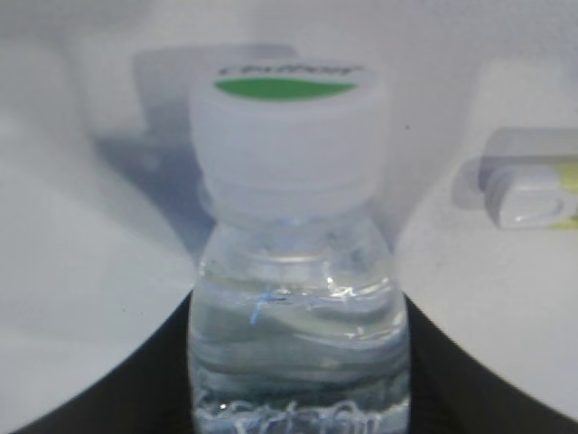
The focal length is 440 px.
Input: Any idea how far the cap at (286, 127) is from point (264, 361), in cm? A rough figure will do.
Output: 5 centimeters or so.
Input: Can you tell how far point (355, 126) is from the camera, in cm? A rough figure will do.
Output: It's about 11 centimeters away.
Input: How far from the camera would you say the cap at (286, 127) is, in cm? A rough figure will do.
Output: 10 centimeters from the camera.
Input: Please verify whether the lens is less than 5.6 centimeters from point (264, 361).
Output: no
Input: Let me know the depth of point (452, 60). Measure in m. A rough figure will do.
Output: About 0.10 meters.
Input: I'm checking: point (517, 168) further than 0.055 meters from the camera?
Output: yes
